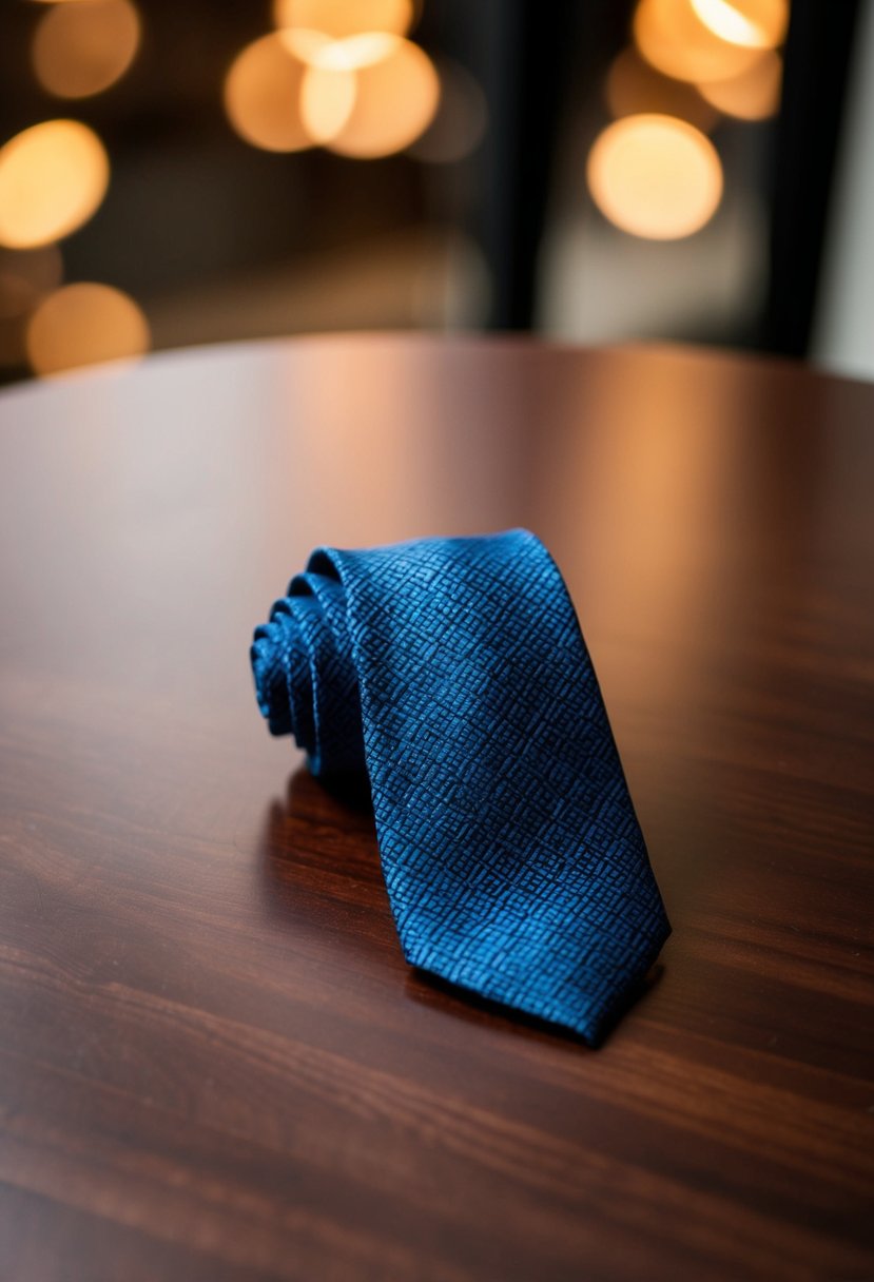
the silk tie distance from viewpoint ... 528 mm.
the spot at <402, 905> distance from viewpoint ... 509 mm.
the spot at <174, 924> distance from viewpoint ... 519 mm.
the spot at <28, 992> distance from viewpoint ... 497 mm.
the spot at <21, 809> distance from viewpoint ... 564 mm.
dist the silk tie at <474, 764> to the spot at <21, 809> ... 135 mm.
